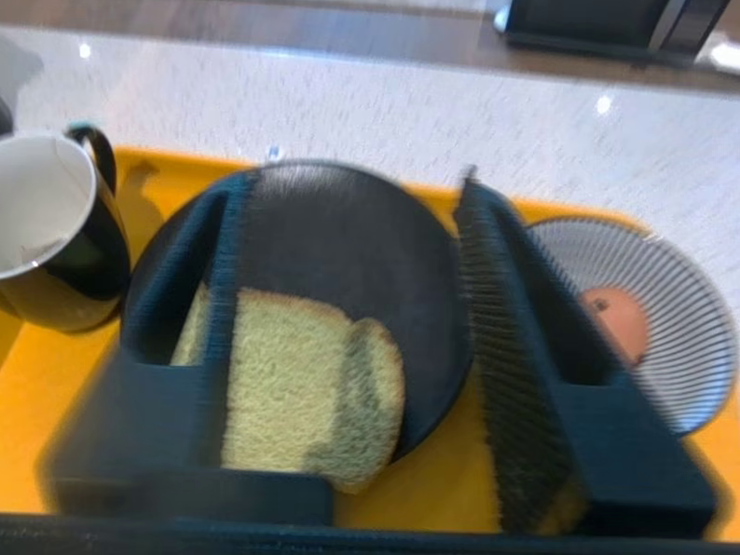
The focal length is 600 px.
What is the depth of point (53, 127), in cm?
46.1
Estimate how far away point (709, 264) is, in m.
0.351
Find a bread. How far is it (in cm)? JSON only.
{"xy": [317, 390], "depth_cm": 30.0}
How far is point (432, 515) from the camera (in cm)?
29.4
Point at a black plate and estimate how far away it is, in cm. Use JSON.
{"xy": [346, 246], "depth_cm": 36.5}
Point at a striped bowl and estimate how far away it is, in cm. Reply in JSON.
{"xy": [603, 255], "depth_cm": 30.6}
